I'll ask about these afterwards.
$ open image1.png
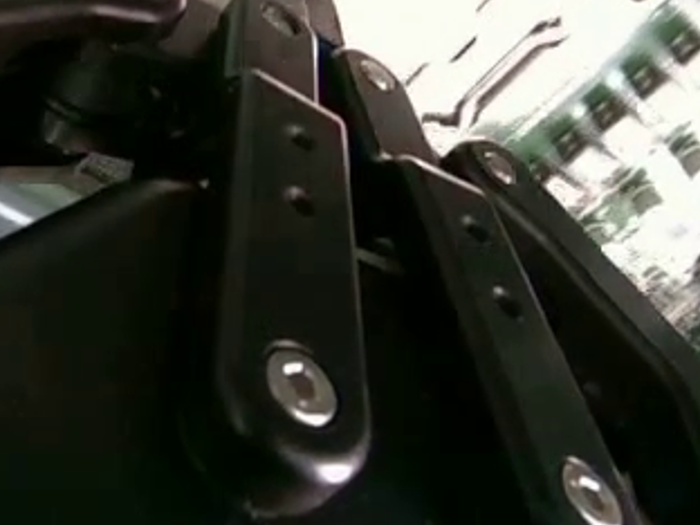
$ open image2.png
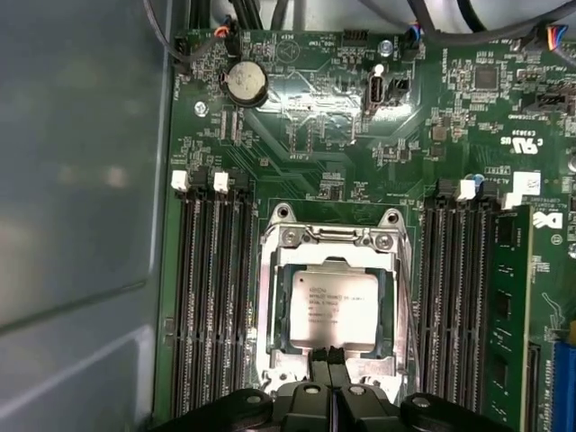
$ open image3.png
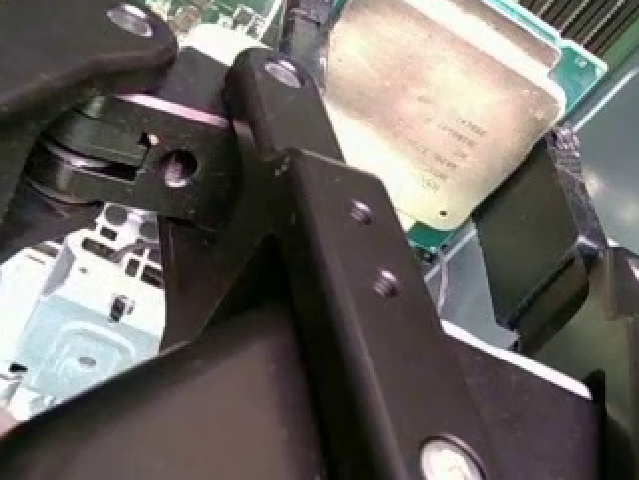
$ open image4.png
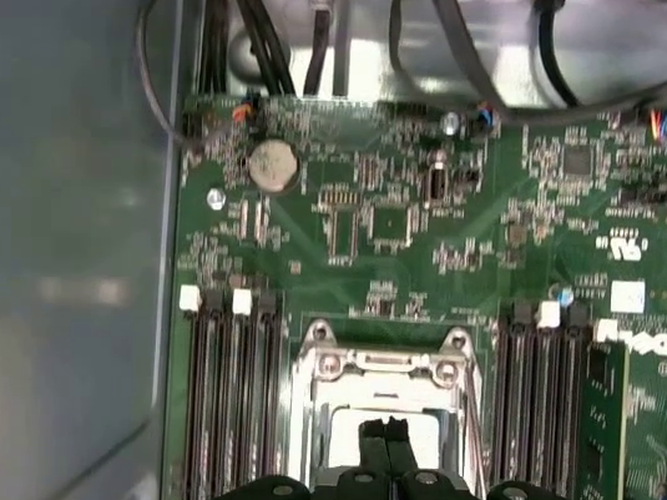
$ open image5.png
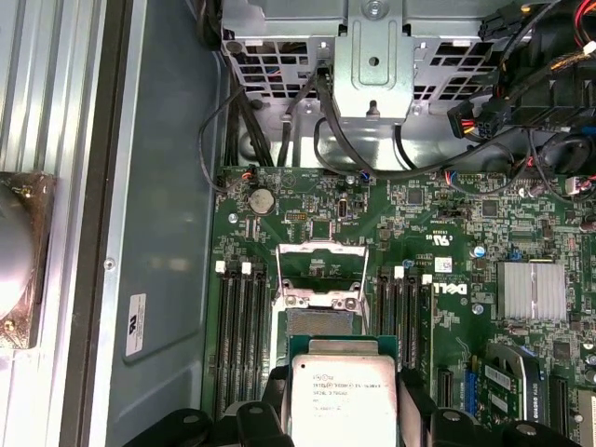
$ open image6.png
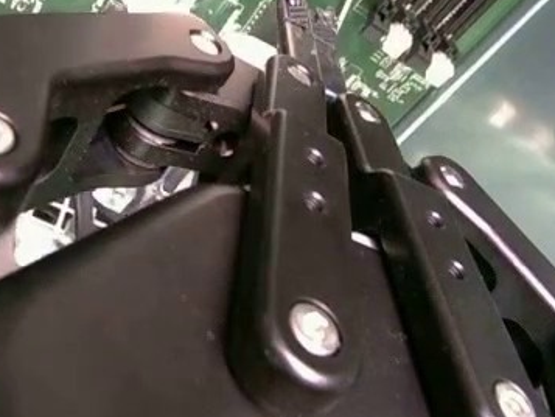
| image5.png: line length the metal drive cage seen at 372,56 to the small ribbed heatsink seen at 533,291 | 20.3 centimeters |
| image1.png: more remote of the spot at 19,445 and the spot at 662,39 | The spot at 662,39 |
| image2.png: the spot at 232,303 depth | 18.3 centimeters |
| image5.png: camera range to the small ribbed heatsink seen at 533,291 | 26.9 centimeters |
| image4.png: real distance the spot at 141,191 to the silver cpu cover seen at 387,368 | 11.4 centimeters |
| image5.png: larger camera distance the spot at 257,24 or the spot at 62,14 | The spot at 62,14 |
